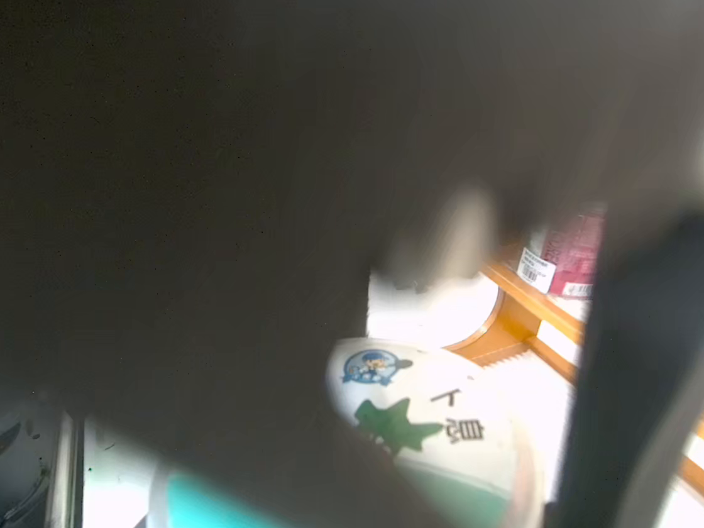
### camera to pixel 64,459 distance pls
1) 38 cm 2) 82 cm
1)

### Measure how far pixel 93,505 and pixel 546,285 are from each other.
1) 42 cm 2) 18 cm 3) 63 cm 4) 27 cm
1)

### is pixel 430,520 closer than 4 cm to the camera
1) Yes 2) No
2)

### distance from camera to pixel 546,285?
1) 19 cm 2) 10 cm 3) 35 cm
3)

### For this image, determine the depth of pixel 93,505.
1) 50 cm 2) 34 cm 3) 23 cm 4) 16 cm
2)

